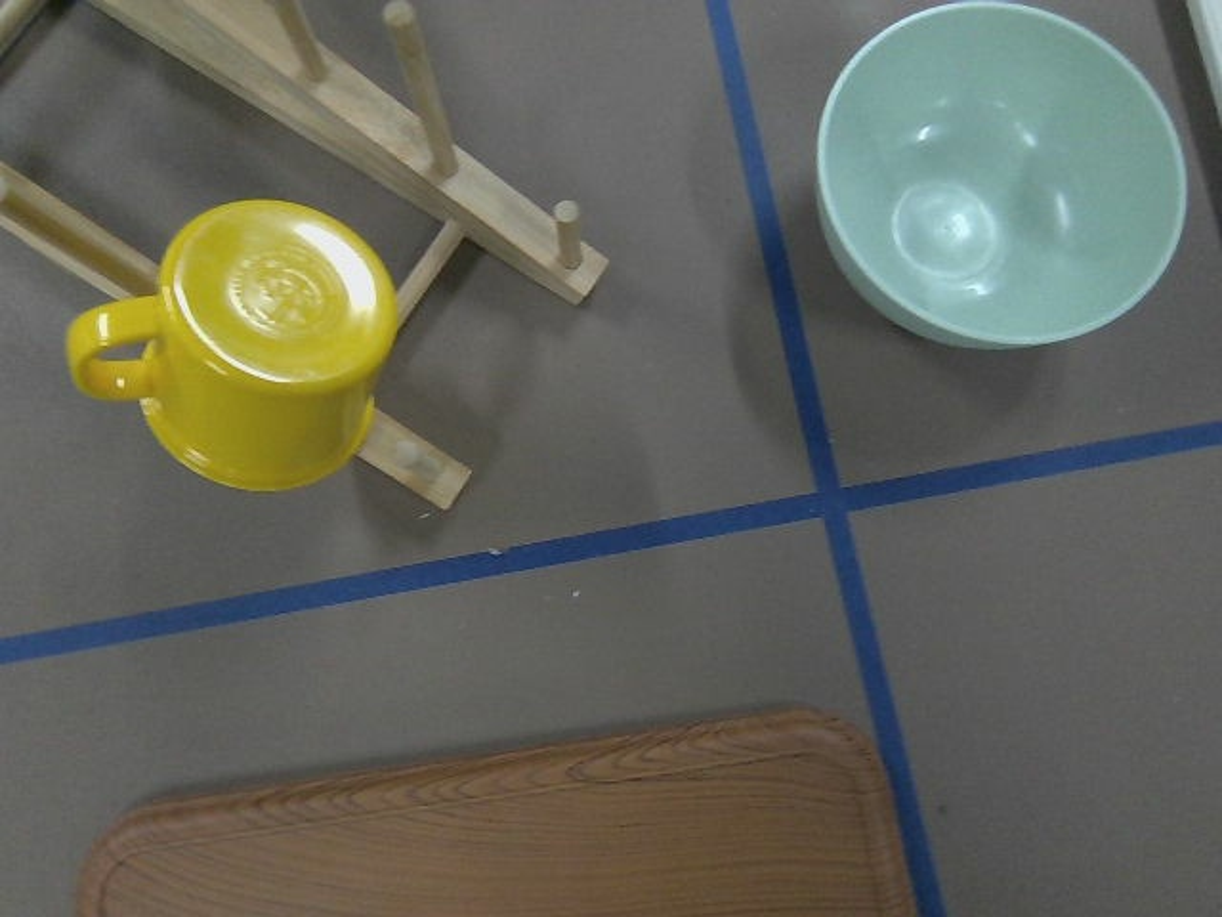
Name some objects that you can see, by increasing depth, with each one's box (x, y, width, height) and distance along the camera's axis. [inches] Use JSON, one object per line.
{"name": "yellow mug", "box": [67, 201, 330, 290], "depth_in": 9.9}
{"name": "brown wooden tray", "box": [78, 711, 837, 206], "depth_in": 12.8}
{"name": "light green bowl", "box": [817, 2, 369, 346], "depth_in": 14.2}

